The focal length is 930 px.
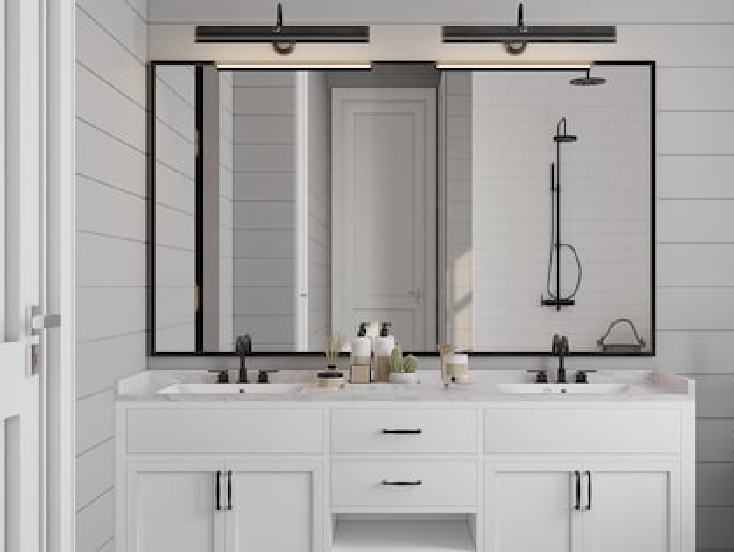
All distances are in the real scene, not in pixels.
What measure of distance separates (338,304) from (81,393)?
43.8 inches

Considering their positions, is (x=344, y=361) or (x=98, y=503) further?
(x=344, y=361)

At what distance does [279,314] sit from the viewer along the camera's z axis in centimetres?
364

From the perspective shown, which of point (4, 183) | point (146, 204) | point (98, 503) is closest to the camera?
point (4, 183)

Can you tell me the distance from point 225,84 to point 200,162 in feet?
1.04

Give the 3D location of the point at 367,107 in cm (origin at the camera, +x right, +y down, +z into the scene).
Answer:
(0, -66, 365)

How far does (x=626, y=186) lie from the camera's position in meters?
3.59

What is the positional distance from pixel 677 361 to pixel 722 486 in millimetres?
521

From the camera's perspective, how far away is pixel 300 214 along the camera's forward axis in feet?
12.0

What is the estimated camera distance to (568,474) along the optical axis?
3101 mm

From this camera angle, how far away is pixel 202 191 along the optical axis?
3655mm

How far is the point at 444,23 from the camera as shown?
143 inches

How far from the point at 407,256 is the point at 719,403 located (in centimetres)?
135

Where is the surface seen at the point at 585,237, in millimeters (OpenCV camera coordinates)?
(848, -149, 3592)

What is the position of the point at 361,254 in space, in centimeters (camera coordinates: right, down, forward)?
(-2, -8, 363)

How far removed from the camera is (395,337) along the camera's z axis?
3.61 metres

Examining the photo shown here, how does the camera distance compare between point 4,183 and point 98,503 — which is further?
point 98,503

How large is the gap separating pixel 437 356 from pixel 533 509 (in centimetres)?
75

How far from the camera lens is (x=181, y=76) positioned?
3645 mm

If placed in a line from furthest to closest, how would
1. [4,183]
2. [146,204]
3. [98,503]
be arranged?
[146,204] > [98,503] > [4,183]

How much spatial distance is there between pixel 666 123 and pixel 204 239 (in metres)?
1.86

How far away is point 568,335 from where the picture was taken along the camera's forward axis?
3599 mm
